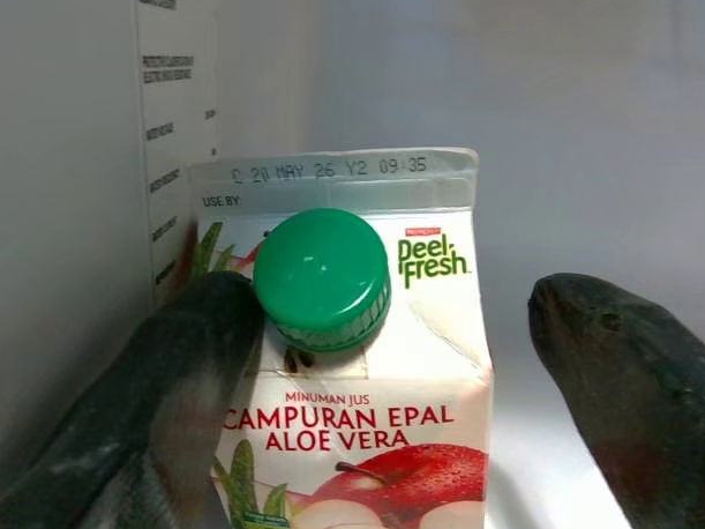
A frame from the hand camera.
The spot at pixel (229, 236) is how far from the camera in centimetres? Digits only.
10.6
How much distance separates the camera from the spot at pixel (414, 224) in centimetres? Digits only.
10.1
Using depth, how far is the spot at pixel (234, 519) from the spot at pixel (290, 490) in centimetres? Digits only.
1.7
I'm checking: the spot at pixel (218, 342) further than 4 centimetres from the camera?
yes
Could you estimate how far the spot at pixel (456, 293) is from the camera in centimetres? Digits only.
9.5
